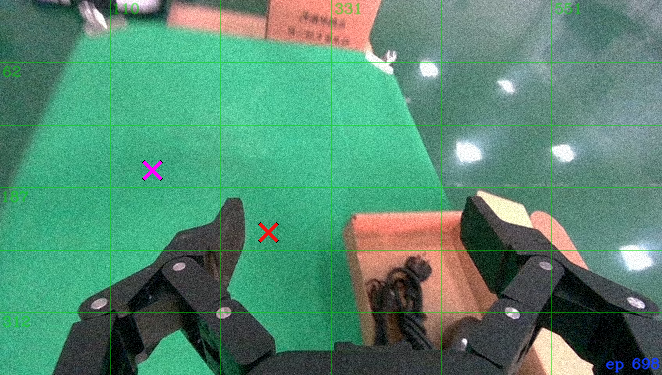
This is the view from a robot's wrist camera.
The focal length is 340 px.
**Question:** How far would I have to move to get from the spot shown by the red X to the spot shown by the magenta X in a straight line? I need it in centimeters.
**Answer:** 18.2

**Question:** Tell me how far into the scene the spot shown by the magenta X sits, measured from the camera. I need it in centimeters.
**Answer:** 45.9

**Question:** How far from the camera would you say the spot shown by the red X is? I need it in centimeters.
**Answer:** 44.0

